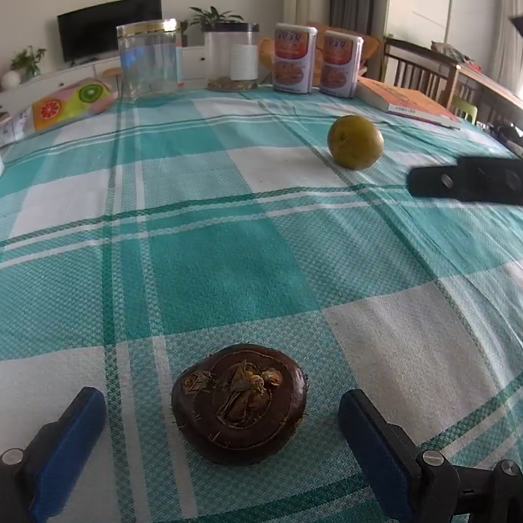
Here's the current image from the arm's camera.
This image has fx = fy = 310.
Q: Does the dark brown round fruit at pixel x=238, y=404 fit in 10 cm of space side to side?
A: yep
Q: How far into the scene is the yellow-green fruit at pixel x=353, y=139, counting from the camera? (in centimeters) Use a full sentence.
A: The range from the camera to the yellow-green fruit at pixel x=353, y=139 is 20.6 cm.
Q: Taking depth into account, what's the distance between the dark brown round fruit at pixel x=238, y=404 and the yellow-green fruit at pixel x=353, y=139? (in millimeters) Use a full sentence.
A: The actual distance between the dark brown round fruit at pixel x=238, y=404 and the yellow-green fruit at pixel x=353, y=139 is close to 225 mm.
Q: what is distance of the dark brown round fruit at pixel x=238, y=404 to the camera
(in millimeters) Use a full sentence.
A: The distance between the lens and the dark brown round fruit at pixel x=238, y=404 is 93 mm.
